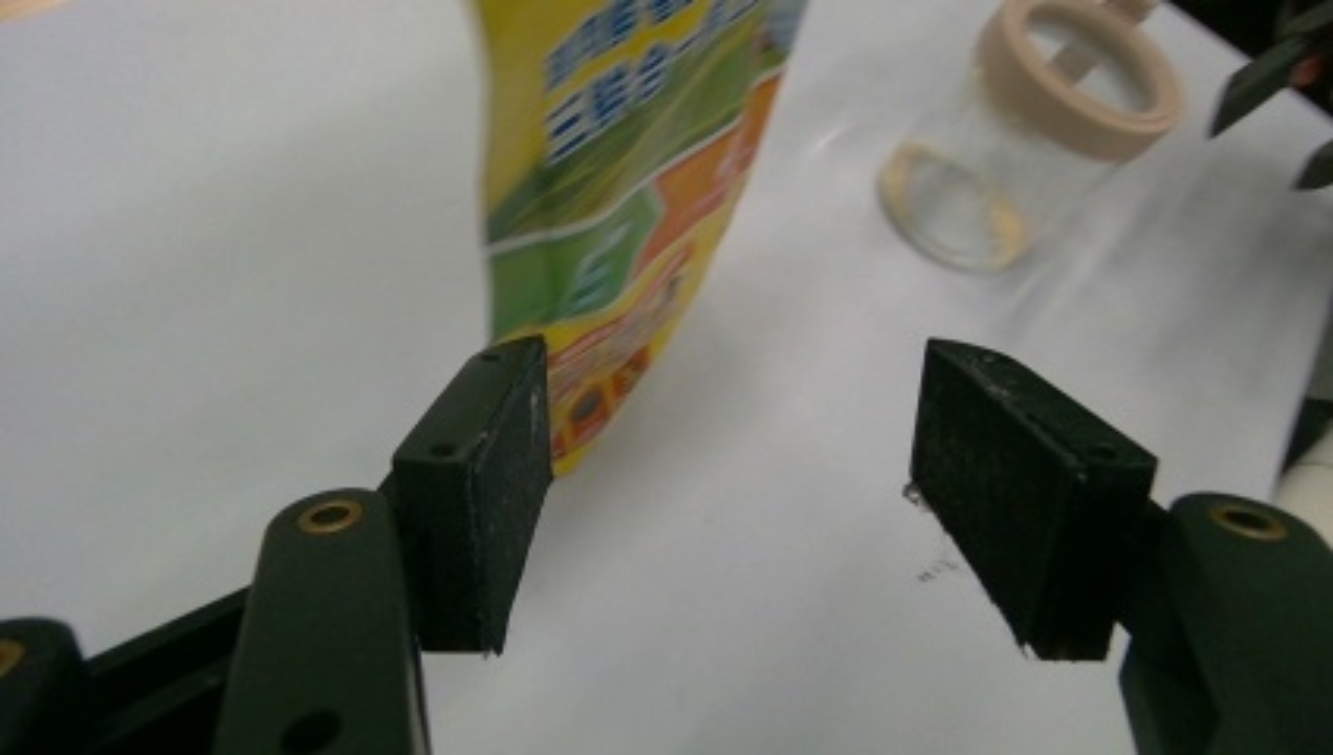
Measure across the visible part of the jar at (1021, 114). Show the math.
Physical span ≈ 6.9 cm
Opposite edges: (975, 59), (1087, 191)
Apparent span = √((1087 - 975)² + (191 - 59)²) = 173 px
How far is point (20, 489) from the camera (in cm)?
18.9
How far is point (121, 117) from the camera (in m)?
0.246
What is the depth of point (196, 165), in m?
0.246
